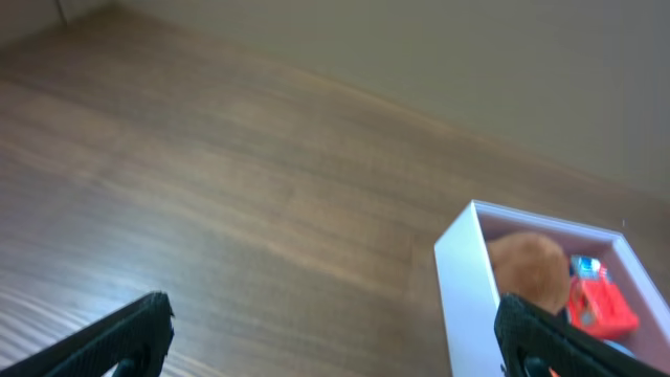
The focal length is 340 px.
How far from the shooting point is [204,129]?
0.467 meters

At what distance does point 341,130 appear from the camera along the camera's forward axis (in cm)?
53.6

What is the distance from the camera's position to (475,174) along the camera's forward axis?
54.2 cm

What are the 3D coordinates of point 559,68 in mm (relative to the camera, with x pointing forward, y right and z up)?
(522, 348, 187)

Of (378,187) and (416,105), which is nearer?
(378,187)

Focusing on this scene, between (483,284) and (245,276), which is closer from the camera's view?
(483,284)

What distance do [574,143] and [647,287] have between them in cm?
32.8

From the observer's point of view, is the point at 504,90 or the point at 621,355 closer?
the point at 621,355

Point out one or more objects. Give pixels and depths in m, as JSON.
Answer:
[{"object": "container", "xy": [463, 283], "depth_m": 0.343}, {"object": "brown plush", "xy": [529, 264], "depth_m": 0.338}]

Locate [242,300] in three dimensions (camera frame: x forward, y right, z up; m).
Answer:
(0.327, -0.090, -0.107)

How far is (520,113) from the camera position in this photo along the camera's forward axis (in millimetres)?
587

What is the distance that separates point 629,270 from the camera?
1.202ft

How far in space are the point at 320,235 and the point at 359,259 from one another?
0.172 ft

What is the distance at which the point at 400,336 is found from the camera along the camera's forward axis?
33.9cm

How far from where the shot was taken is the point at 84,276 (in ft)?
1.007

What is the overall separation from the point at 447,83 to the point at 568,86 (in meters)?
0.186

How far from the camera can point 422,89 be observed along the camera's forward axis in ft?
1.976

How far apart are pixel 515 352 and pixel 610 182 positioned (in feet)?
2.326
